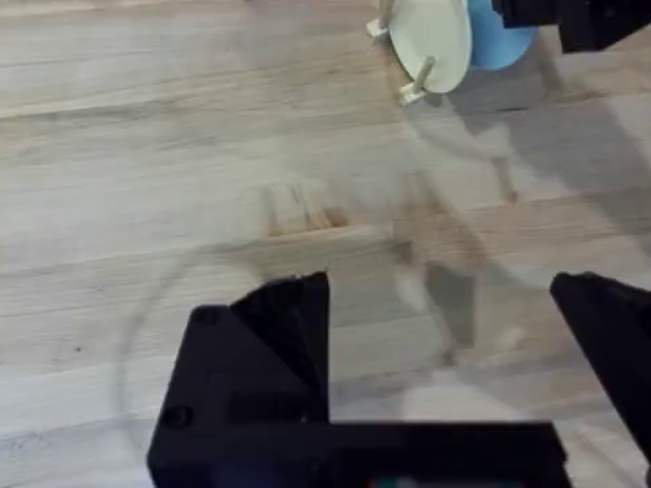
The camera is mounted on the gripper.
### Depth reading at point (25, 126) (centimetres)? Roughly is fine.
44 centimetres

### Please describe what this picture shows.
Black gripper parts are seen above a pale wood-look surface, with a pale oval item and a blue rounded item near small pegs at the top.

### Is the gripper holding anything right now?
Nothing can be seen between the gripper's jaws.

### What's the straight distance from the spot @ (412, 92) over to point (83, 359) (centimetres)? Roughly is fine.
38 centimetres

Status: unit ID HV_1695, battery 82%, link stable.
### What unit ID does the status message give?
HV_1695

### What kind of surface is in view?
It is a light-coloured surface with a wood-plank look.

